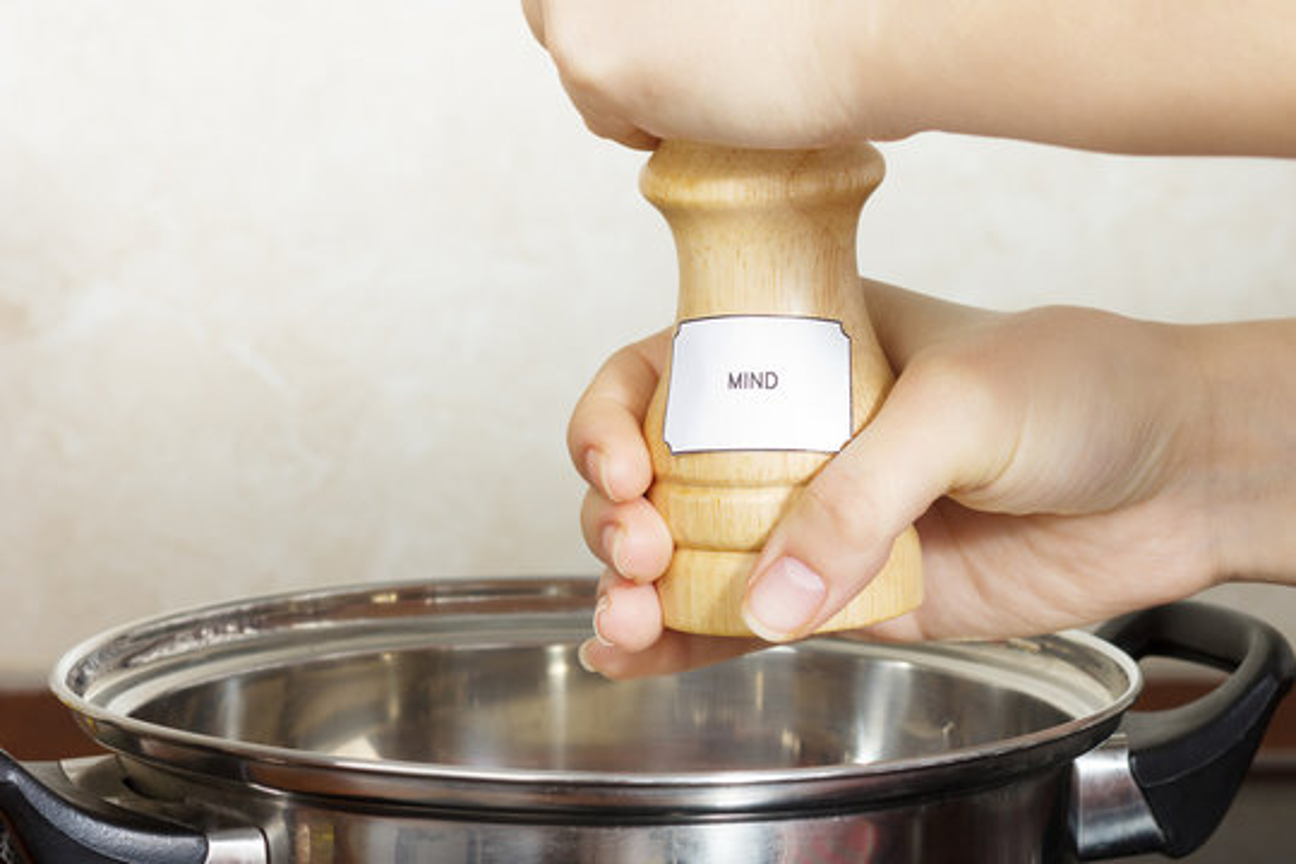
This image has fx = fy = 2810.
Query: Would you mind estimating how wide the wooden pepper grinder is?
Result: It's about 4.4 cm across.
Query: width of the white label?
Result: 3.6 cm or so.
Query: At what distance from the camera does the white label appear?
Result: It's roughly 56.3 cm from the lens.
